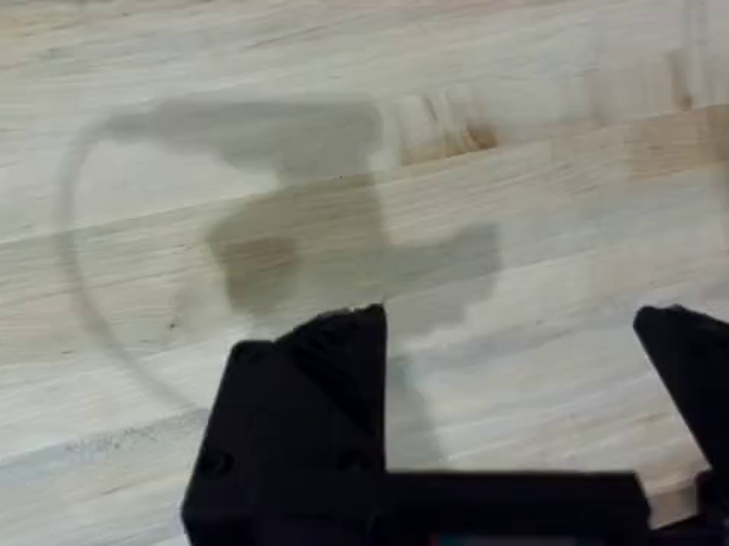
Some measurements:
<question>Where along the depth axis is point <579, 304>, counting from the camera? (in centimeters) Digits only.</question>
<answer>43.5</answer>
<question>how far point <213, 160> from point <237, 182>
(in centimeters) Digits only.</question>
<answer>2.1</answer>
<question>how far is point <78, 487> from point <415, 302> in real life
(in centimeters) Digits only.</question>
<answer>26.8</answer>
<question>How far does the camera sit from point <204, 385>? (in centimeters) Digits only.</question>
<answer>39.2</answer>
